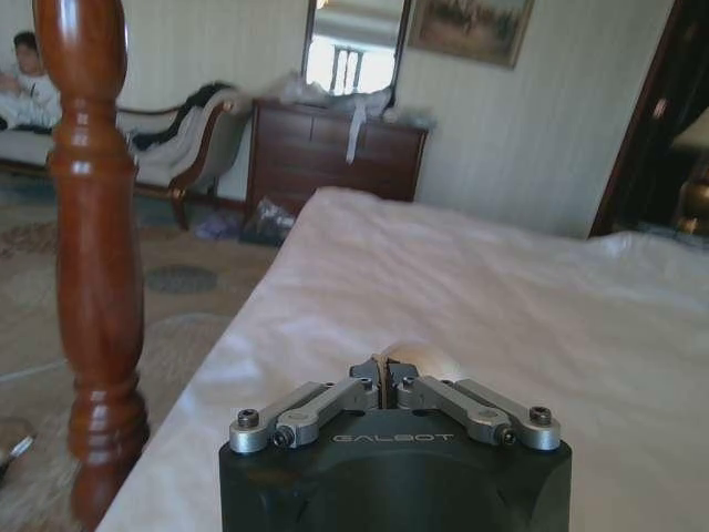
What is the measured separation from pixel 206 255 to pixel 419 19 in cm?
222.5

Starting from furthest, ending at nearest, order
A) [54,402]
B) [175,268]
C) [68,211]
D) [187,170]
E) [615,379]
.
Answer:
1. [187,170]
2. [175,268]
3. [54,402]
4. [615,379]
5. [68,211]

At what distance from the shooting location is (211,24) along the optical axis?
312.6 centimetres

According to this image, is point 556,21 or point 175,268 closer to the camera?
point 175,268

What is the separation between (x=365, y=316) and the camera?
2.195 feet

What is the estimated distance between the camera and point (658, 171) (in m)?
3.187

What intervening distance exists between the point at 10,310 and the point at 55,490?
1.007m

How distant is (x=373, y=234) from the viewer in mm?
1154

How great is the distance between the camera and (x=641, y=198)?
10.803ft

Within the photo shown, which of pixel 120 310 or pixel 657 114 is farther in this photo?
pixel 657 114

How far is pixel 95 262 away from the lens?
19.69 inches

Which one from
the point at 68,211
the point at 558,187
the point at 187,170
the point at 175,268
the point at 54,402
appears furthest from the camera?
the point at 558,187

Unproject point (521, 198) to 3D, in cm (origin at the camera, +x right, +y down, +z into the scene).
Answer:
(132.8, -58.1, 352.2)

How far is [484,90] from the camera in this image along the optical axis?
10.682 feet

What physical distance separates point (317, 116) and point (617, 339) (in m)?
2.510

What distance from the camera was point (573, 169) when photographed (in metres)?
3.441

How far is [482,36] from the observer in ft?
10.257

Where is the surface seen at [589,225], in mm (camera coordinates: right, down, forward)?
(1921, -373, 3584)

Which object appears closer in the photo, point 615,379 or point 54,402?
point 615,379

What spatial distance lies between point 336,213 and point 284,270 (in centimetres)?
50.9

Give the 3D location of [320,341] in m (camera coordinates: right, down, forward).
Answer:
(-0.049, 0.096, 0.588)

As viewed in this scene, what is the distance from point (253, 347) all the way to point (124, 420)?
8.01 inches

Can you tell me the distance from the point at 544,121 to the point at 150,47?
9.844 ft
